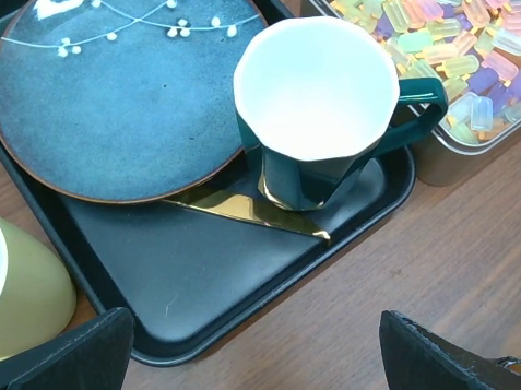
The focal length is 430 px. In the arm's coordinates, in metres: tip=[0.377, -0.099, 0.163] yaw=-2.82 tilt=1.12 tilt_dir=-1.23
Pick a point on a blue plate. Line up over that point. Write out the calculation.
Blue plate: pixel (110, 92)
Spot straight below the gripper: (270, 345)
Error right in the picture ≈ -0.125 m
Error up in the picture ≈ 0.189 m
Picture right, in the arm's axes = (cos(yaw), sin(yaw)) = (cos(-2.82), sin(-2.82)) = (-0.949, -0.316)
Picture up, in the arm's axes = (-sin(yaw), cos(yaw)) = (0.316, -0.949)
Move = error right × picture right + error up × picture up = -0.125 × (-0.949, -0.316) + 0.189 × (0.316, -0.949) = (0.178, -0.140) m
Goal = tip + move = (0.377, -0.099) + (0.178, -0.140) = (0.555, -0.239) m
Length of the move = √(0.178² + (-0.140)²) = 0.226 m
Lined up to begin with (within 0.02 m)? 0.226 ≥ 0.02, so no
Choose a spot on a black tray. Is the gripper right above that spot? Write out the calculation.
Black tray: pixel (192, 272)
Spot straight below the gripper: (270, 345)
Error right in the picture ≈ -0.056 m
Error up in the picture ≈ 0.050 m
Picture right, in the arm's axes = (cos(yaw), sin(yaw)) = (cos(-2.82), sin(-2.82)) = (-0.949, -0.316)
Picture up, in the arm's axes = (-sin(yaw), cos(yaw)) = (0.316, -0.949)
Move = error right × picture right + error up × picture up = -0.056 × (-0.949, -0.316) + 0.050 × (0.316, -0.949) = (0.069, -0.030) m
Goal = tip + move = (0.377, -0.099) + (0.069, -0.030) = (0.446, -0.129) m
Length of the move = √(0.069² + (-0.030)²) = 0.075 m
Lined up (within 0.02 m)? 0.075 ≥ 0.02, so no
